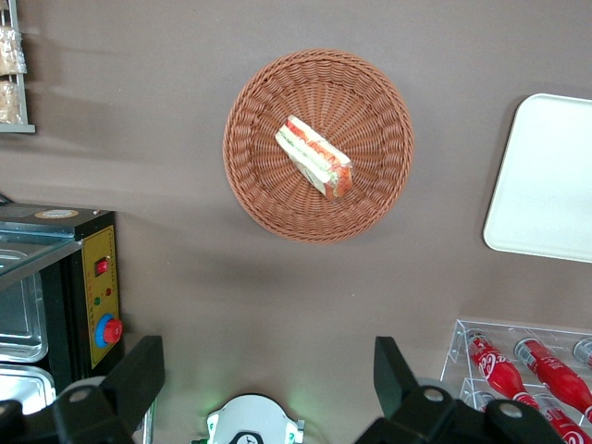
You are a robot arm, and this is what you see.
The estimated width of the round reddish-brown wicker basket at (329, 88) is 0.287 m.
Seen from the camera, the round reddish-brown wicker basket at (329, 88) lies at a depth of 0.569 m.
